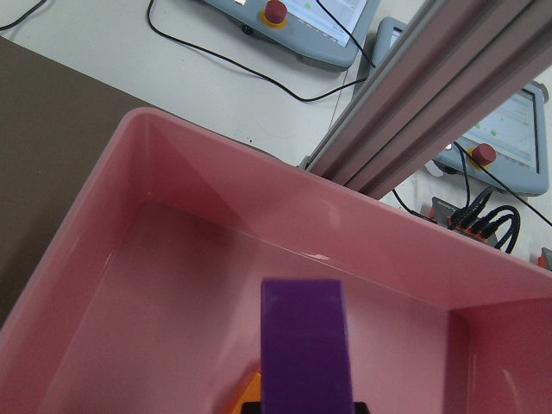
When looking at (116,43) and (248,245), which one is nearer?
(248,245)

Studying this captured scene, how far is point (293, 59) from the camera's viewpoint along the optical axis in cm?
56.6

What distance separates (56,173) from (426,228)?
266 millimetres

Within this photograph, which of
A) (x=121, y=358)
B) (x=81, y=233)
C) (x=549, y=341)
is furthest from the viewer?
(x=549, y=341)

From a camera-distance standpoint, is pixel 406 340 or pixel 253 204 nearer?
pixel 253 204

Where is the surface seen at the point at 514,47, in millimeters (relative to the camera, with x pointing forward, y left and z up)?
(187, -111, 76)

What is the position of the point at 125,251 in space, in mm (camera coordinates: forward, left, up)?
(285, 107, -30)

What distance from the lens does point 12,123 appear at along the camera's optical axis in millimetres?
303

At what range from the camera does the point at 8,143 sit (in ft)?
0.97

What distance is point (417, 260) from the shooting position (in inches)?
11.67

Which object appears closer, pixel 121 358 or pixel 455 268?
pixel 121 358

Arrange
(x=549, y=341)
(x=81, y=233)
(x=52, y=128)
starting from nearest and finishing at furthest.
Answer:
(x=81, y=233) → (x=549, y=341) → (x=52, y=128)

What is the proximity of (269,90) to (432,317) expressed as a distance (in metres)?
0.35

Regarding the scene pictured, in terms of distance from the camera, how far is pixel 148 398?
252mm

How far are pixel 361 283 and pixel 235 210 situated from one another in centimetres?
12.3

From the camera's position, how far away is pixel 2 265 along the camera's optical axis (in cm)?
26.1

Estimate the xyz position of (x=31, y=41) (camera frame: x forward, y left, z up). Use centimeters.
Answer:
(45.6, 28.0, 19.2)

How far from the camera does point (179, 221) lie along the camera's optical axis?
306 millimetres

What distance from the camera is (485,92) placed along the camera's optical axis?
0.21 metres

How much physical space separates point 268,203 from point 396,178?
3.73 inches

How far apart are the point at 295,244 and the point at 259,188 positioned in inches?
2.82

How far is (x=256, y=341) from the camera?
28.6cm

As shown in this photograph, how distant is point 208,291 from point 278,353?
15.9cm
